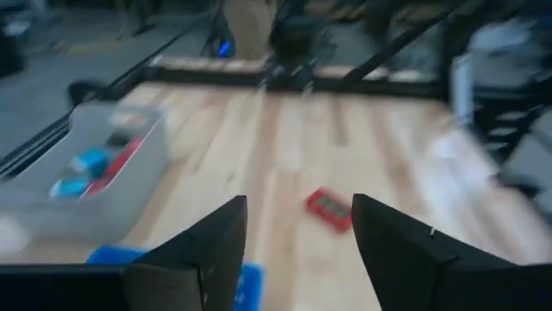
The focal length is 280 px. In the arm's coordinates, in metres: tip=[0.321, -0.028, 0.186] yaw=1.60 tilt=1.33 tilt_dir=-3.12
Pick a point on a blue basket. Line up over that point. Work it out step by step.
Blue basket: at (109, 255)
Where the gripper would land: below the image
Offset right in the image ≈ -0.156 m
Offset up in the image ≈ 0.076 m
Image right, in the arm's axes = (cos(yaw), sin(yaw)) = (cos(1.60), sin(1.60)) = (-0.029, 1.000)
Image up, in the arm's axes = (-sin(yaw), cos(yaw)) = (-1.000, -0.029)
Move = offset right * image right + offset up * image up = -0.156 * (-0.029, 1.000) + 0.076 * (-1.000, -0.029) = (-0.071, -0.158) m
New position = tip + move = (0.321, -0.028) + (-0.071, -0.158) = (0.250, -0.186) m
Length of the move = sqrt((-0.071)^2 + (-0.158)^2) = 0.173 m
Lined up before moving (within 0.02 m)? 0.173 >= 0.02, so no
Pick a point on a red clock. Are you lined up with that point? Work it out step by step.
Red clock: at (324, 203)
Where the gripper would land: below the image
Offset right in the image ≈ 0.056 m
Offset up in the image ≈ 0.193 m
Image right, in the arm's axes = (cos(yaw), sin(yaw)) = (cos(1.60), sin(1.60)) = (-0.029, 1.000)
Image up, in the arm's axes = (-sin(yaw), cos(yaw)) = (-1.000, -0.029)
Move = offset right * image right + offset up * image up = 0.056 * (-0.029, 1.000) + 0.193 * (-1.000, -0.029) = (-0.195, 0.050) m
New position = tip + move = (0.321, -0.028) + (-0.195, 0.050) = (0.126, 0.022) m
Length of the move = sqrt((-0.195)^2 + 0.050^2) = 0.201 m
Lined up (within 0.02 m)? 0.201 >= 0.02, so no
